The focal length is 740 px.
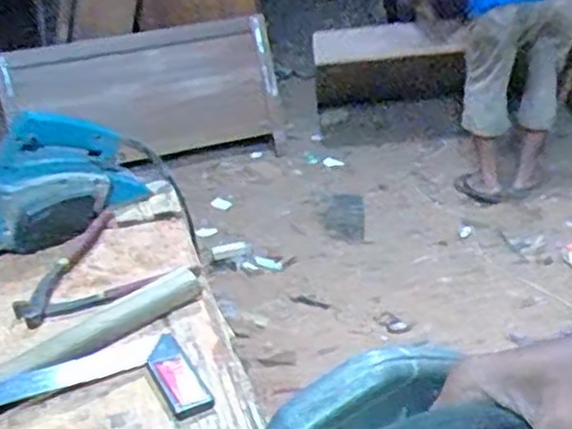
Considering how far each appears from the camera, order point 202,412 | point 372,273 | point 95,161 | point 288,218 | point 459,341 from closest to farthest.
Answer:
point 202,412 → point 95,161 → point 459,341 → point 372,273 → point 288,218

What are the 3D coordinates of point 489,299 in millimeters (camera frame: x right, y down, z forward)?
(593, 248, 2153)

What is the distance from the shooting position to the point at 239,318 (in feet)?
6.871

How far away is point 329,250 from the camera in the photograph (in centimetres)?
248.3

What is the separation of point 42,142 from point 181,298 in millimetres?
317

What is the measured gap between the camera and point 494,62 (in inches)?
99.64

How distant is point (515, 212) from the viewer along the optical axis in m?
2.706

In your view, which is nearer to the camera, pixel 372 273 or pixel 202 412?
pixel 202 412

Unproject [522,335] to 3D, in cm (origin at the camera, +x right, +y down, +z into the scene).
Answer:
(63.8, 32.8, 199.0)

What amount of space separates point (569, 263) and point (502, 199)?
1.868 ft

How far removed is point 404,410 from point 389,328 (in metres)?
1.649

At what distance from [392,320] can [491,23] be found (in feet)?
4.271

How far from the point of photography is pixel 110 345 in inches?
32.78

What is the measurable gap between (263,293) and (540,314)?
79.9 centimetres

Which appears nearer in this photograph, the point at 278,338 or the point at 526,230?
the point at 278,338

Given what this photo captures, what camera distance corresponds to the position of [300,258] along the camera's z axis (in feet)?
7.993

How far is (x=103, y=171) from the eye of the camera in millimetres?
1068

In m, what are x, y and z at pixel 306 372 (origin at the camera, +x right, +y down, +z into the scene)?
(0.052, 0.395, 1.851)

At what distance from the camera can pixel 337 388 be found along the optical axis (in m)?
0.393

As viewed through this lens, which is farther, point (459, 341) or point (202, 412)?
point (459, 341)

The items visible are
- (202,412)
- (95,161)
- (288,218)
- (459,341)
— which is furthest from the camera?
(288,218)

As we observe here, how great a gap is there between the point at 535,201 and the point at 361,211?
0.647 meters

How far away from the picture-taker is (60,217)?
102.1 cm
